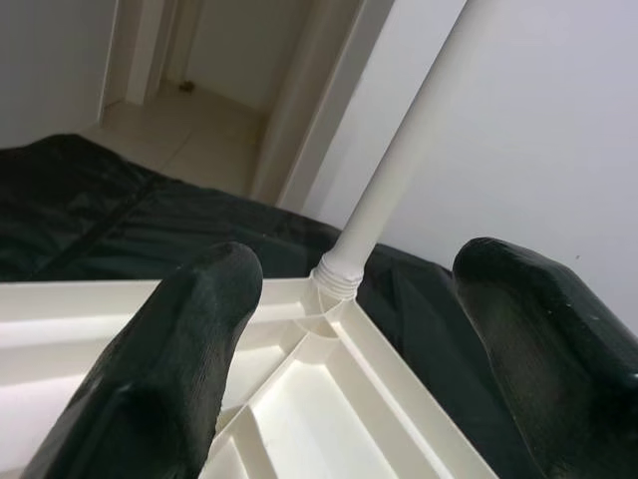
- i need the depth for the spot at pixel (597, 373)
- 0.057m.
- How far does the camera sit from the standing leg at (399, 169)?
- 0.380m.
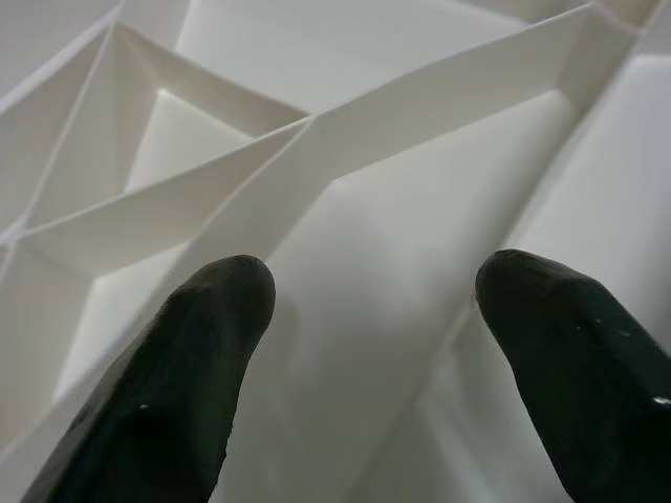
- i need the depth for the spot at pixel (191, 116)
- 0.196m.
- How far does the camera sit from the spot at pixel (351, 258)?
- 0.157m.
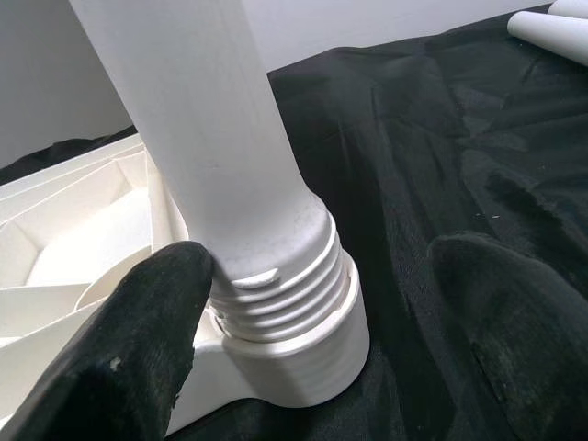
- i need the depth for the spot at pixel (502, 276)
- 0.074m.
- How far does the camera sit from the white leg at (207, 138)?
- 0.084m.
